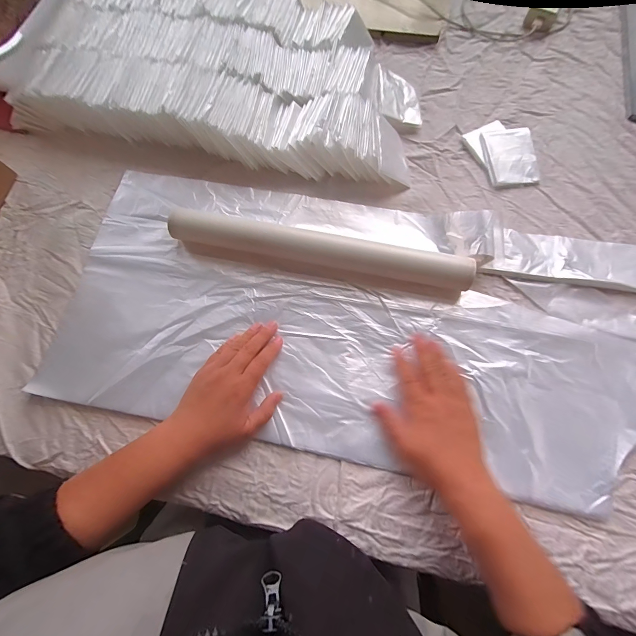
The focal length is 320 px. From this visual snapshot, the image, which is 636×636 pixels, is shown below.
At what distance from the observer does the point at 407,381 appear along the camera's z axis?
0.351 metres

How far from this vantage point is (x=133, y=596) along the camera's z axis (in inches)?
7.65

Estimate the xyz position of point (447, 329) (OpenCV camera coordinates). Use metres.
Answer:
(0.150, 0.013, 0.373)

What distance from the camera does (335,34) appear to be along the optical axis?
1.466ft

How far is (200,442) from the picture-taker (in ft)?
1.023

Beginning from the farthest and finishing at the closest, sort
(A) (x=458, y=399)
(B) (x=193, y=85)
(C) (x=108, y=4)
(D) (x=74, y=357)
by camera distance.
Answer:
(C) (x=108, y=4) → (B) (x=193, y=85) → (D) (x=74, y=357) → (A) (x=458, y=399)

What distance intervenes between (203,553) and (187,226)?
12.75 inches

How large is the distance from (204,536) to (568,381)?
38.6 cm

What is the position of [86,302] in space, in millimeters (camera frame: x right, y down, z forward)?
(-285, -20, 391)

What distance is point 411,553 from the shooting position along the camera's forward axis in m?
0.327

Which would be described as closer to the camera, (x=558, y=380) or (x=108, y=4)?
(x=558, y=380)

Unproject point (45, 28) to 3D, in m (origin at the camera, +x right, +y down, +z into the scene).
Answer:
(-0.387, -0.412, 0.430)

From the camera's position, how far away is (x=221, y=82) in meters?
0.409

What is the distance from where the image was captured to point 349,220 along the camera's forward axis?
1.366ft

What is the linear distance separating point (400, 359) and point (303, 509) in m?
0.185

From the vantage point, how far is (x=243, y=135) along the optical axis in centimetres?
39.7

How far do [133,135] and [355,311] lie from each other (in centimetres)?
41.1

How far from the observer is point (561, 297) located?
38.6cm

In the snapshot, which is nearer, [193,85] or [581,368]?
[581,368]

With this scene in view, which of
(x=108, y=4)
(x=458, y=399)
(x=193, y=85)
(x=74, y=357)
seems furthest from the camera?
(x=108, y=4)

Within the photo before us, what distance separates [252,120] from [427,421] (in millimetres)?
418

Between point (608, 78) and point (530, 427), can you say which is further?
point (608, 78)

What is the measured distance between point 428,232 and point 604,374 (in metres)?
0.244
